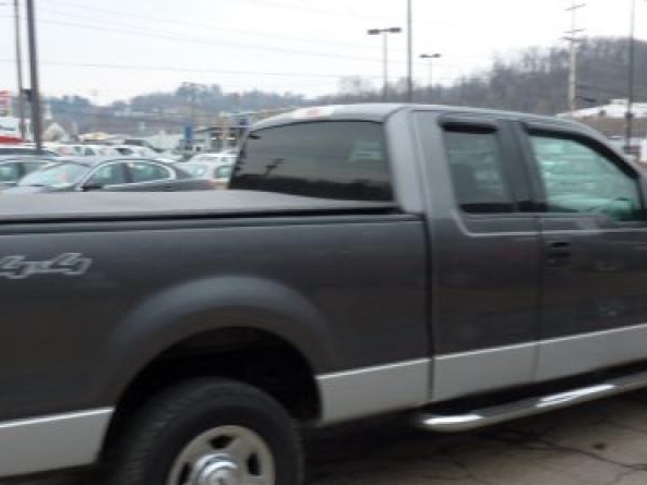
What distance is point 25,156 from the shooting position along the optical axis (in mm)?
18182

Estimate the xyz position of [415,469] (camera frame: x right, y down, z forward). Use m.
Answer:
(0.50, 1.23, 4.51)

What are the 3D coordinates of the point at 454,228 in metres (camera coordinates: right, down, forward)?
(0.62, -0.07, 3.99)

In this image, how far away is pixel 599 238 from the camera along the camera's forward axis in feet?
15.2

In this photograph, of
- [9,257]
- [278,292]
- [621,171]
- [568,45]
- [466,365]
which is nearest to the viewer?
[9,257]

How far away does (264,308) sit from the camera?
3331mm

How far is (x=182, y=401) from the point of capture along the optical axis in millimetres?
3198

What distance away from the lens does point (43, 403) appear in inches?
115

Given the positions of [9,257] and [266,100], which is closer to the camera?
[9,257]

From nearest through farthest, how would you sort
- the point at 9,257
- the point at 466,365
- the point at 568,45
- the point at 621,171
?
1. the point at 9,257
2. the point at 466,365
3. the point at 621,171
4. the point at 568,45

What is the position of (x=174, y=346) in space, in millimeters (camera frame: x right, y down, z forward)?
(-584, 405, 3235)

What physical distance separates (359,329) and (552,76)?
2393 inches

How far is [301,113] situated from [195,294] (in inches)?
79.9

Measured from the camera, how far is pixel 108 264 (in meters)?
3.01

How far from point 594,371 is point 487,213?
1.26 m

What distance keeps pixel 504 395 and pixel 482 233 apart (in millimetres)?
927

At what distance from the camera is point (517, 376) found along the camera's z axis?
4.30 m

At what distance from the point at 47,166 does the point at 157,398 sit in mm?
13880

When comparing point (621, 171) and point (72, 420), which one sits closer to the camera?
point (72, 420)

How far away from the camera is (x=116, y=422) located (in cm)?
334

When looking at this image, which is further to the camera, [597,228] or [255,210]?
[597,228]

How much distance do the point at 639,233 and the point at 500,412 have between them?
1.47 m

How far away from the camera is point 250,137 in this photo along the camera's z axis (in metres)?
5.35
